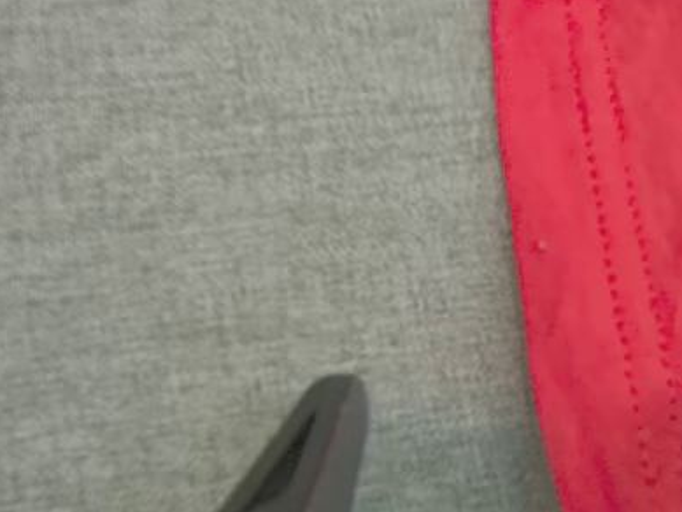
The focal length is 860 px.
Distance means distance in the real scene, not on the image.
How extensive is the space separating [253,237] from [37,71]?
1.42 inches

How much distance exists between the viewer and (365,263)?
120 millimetres

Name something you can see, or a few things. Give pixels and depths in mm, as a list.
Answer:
- hem (618, 284): 115 mm

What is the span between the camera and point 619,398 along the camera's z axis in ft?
0.366

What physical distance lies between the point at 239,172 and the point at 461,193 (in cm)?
3.0

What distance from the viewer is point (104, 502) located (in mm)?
113

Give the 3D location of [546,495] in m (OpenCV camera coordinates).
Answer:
(0.028, 0.033, 0.113)

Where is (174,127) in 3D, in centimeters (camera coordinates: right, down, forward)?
(-2.2, -1.7, 12.5)

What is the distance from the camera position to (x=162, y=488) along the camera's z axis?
0.113 meters

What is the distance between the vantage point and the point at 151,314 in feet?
0.389

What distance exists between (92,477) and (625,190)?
8.1 centimetres

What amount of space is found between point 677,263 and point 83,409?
0.082 m

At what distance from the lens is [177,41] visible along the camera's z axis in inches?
5.03

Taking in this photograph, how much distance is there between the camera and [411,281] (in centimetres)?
12.0

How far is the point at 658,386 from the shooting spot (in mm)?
112
